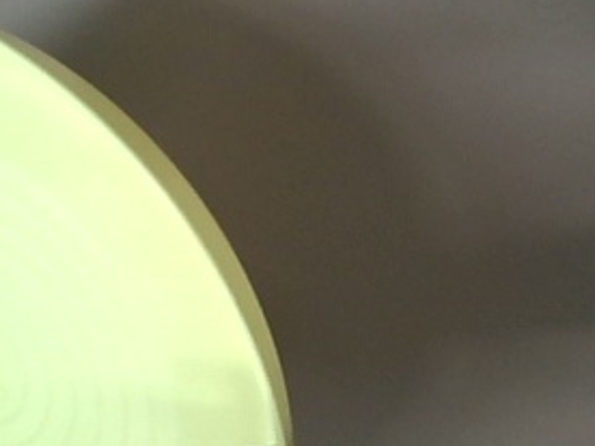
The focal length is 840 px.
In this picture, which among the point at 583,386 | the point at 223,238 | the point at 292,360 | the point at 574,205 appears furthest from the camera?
the point at 292,360

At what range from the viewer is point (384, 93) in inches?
9.56

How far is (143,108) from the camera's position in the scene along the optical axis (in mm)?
263

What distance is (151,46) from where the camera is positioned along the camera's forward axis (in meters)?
0.254

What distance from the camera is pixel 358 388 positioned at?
11.08 inches

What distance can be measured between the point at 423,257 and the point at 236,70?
0.267 feet

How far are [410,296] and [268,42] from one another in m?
0.091

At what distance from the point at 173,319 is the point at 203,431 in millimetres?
24

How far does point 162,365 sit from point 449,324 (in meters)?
0.122

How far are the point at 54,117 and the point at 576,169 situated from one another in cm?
14.9

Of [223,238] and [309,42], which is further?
[309,42]

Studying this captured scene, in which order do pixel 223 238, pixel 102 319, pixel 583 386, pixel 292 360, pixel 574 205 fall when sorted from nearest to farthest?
pixel 223 238, pixel 102 319, pixel 574 205, pixel 583 386, pixel 292 360

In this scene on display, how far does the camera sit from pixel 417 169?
0.249 metres

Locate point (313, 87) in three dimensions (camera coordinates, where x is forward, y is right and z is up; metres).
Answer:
(0.247, 0.005, 0.040)

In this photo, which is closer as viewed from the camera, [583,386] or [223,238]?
[223,238]

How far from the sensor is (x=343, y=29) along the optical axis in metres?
0.239

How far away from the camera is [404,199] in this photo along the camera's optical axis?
0.254m

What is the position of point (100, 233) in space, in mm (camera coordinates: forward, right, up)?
(165, -38, -2)

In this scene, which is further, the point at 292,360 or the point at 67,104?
the point at 292,360

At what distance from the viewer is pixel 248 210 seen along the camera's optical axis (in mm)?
267

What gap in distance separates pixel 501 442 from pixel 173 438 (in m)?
0.141

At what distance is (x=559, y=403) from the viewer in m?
0.266

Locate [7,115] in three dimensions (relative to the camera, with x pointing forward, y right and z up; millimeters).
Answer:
(161, -55, 21)
